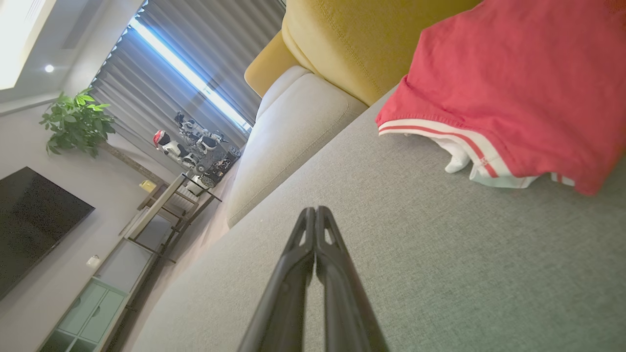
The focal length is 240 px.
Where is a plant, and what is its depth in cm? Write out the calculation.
Pixel: (79, 122)
Opposite edges: (54, 153), (95, 104)
Span in pixels = √((95 − 54)² + (153 − 104)²) = 64 px
Actual span ≈ 71.2 cm
Depth = focal length × actual span ÷ span in pixels = 240 × 71.2 ÷ 64 = 267.0 cm
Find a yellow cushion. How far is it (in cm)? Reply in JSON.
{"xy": [350, 38], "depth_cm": 50.0}
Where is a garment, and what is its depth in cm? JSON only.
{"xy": [511, 91], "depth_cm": 15.9}
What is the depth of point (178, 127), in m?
3.580
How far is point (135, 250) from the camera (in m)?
2.411
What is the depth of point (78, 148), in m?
2.785
